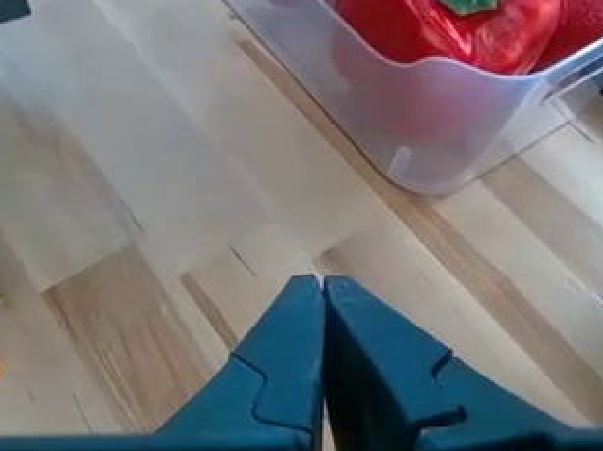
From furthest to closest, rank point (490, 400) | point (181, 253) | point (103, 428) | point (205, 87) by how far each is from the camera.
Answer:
1. point (205, 87)
2. point (181, 253)
3. point (103, 428)
4. point (490, 400)

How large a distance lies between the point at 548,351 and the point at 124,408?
15.7cm

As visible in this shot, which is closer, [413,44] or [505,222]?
[413,44]

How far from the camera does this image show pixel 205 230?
250 millimetres

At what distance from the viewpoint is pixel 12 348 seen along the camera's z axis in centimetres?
21.3

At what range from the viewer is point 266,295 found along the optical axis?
0.787ft

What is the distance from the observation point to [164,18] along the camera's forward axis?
0.305 meters

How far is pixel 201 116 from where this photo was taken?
27.8 centimetres

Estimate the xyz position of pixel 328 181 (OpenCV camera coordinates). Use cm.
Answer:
(1.1, -1.9, 27.1)

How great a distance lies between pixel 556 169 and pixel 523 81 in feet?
0.344

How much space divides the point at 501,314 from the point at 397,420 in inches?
7.81

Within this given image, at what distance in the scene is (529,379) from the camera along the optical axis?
0.240m

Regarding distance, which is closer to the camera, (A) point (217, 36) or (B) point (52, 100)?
(B) point (52, 100)

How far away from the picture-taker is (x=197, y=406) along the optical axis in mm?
63

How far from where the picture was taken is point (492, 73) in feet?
0.663

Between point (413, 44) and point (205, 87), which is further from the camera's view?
point (205, 87)

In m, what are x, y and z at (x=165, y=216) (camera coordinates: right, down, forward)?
(-0.054, -0.004, 0.250)

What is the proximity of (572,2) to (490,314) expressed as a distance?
0.404 feet

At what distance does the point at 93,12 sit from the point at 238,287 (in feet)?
0.524

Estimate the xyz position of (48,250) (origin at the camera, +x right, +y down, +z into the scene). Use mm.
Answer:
(-95, 9, 234)

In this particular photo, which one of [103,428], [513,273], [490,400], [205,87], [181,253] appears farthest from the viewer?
[205,87]

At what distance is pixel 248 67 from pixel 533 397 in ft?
0.606

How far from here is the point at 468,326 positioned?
248 millimetres
